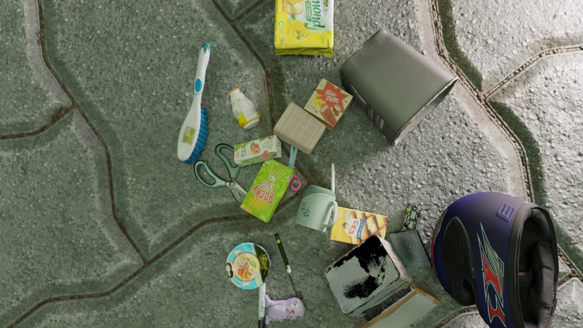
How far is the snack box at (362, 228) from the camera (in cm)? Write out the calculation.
Edge pixels: (332, 226), (385, 237)
True span: about 14.0 cm
Span in pixels = sqrt((385 - 332)^2 + (237 - 226)^2) = 54 px
Focal length: about 420 px
Depth = focal length * true span / span in pixels = 420 * 14.0 / 54 = 108.9 cm
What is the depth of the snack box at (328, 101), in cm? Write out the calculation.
Edge pixels: (338, 87), (318, 119)
True span: about 10.0 cm
Span in pixels = sqrt((338 - 318)^2 + (119 - 87)^2) = 38 px
Depth = focal length * true span / span in pixels = 420 * 10.0 / 38 = 110.5 cm
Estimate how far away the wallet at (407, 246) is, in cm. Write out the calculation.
Edge pixels: (402, 231), (417, 268)
True span: about 10.1 cm
Span in pixels = sqrt((417 - 402)^2 + (268 - 231)^2) = 40 px
Depth = focal length * true span / span in pixels = 420 * 10.1 / 40 = 106.0 cm
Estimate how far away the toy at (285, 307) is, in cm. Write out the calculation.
Edge pixels: (266, 309), (305, 309)
True span: about 10.2 cm
Span in pixels = 305 - 266 = 39 px
Depth = focal length * true span / span in pixels = 420 * 10.2 / 39 = 109.8 cm
